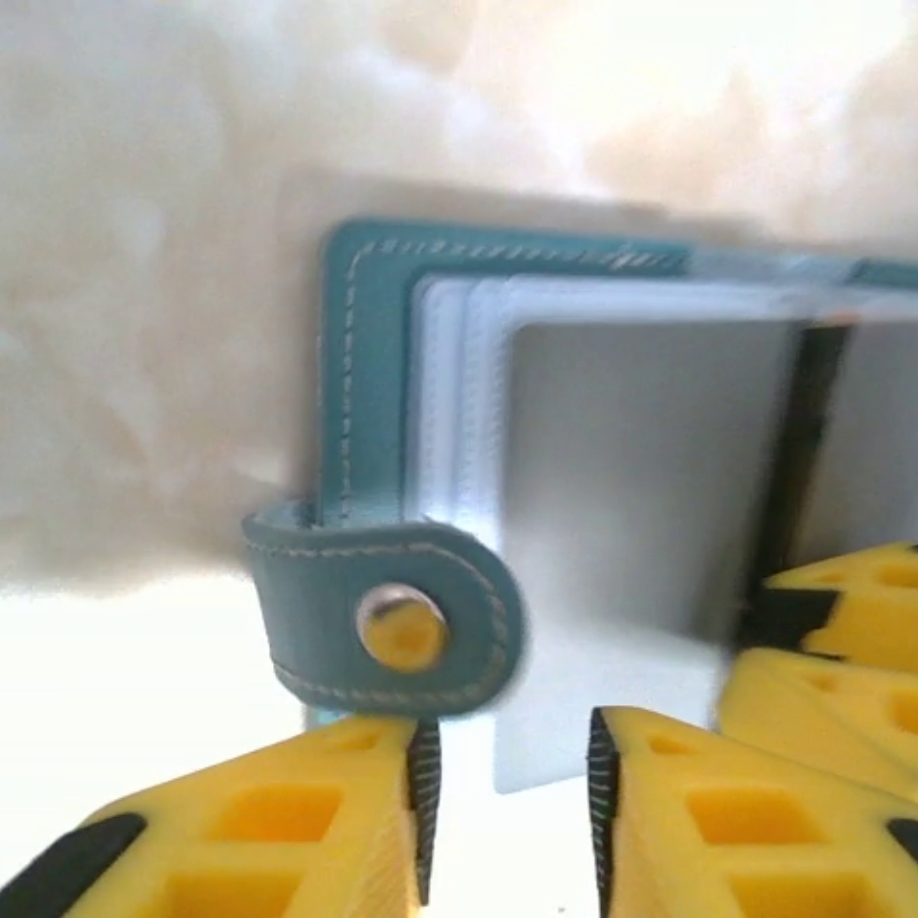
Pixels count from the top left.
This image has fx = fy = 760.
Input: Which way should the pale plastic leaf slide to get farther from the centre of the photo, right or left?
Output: Right.
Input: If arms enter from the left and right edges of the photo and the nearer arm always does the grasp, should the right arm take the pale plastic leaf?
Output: Yes.
